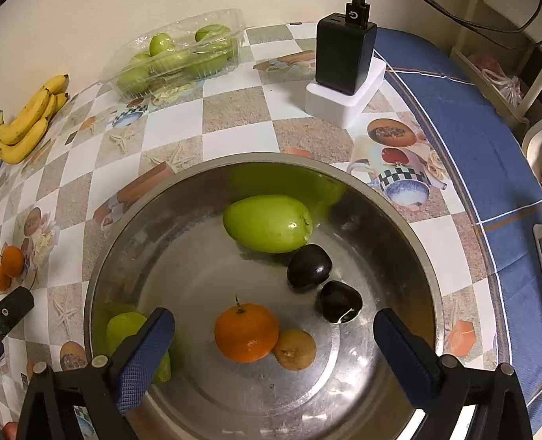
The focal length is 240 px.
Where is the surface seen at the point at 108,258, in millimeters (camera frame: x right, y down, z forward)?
(-115, 24, 140)

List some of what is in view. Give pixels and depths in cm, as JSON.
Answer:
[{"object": "bowl", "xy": [175, 253], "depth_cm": 16.7}]

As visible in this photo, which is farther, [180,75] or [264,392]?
[180,75]

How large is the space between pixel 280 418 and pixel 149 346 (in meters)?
0.107

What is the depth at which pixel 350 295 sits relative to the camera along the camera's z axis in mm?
130

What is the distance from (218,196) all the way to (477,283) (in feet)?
0.717

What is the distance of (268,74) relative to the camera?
9.70 inches

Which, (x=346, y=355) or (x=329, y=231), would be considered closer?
(x=346, y=355)

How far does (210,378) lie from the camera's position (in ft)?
0.437

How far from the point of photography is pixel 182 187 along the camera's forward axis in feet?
0.521

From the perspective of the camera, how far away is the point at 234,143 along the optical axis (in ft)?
0.680

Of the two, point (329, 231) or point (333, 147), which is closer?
point (329, 231)

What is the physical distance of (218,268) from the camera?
16.3cm

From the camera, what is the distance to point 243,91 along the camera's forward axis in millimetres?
236

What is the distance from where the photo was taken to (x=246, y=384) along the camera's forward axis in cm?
13.1

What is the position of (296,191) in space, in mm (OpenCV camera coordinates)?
(17, -19, 163)

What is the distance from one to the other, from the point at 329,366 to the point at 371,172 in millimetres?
152

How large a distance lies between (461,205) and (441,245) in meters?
0.051
